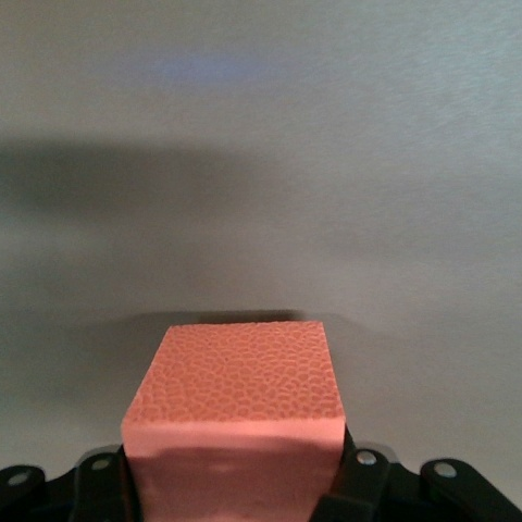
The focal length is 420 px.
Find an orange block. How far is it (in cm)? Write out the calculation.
Location: (234, 421)
Edge pixels: (123, 421), (344, 421)
Span in the image = 344 - 123 = 221 px
Real span ≈ 5.7 cm
Distance from the camera = focal length · real span / span in the image = 420 · 5.7 / 221 = 10.8 cm
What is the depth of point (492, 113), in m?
0.155
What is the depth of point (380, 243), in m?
0.172
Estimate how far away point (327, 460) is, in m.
0.111
